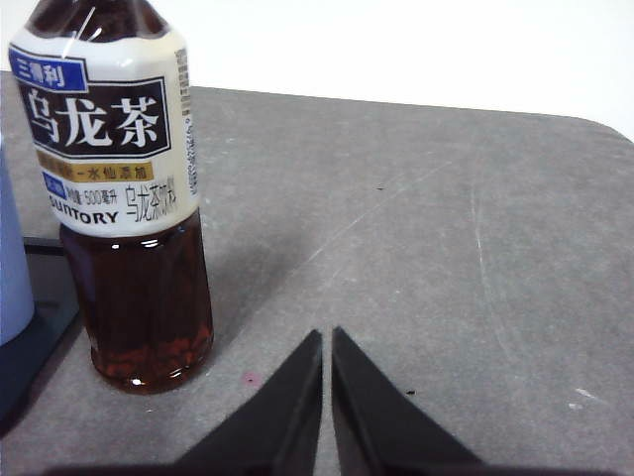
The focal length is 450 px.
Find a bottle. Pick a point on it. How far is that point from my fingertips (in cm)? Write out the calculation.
Where the fingertips would meet: at (328, 343), depth ~ 12.3 cm
Bottle: at (100, 64), depth ~ 14.8 cm
Forward = object depth - fingertip depth = 14.8 - 12.3 = 2.5 cm
Right of the fingertips ~ -7.5 cm
Down from the fingertips ~ -8.6 cm
Distance = sqrt(forward**2 + right**2 + down**2) = sqrt(2.5**2 + (-7.5)**2 + (-8.6)**2) = 11.7 cm
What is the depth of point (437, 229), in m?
0.399
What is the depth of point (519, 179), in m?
0.500
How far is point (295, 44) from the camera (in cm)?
65.4
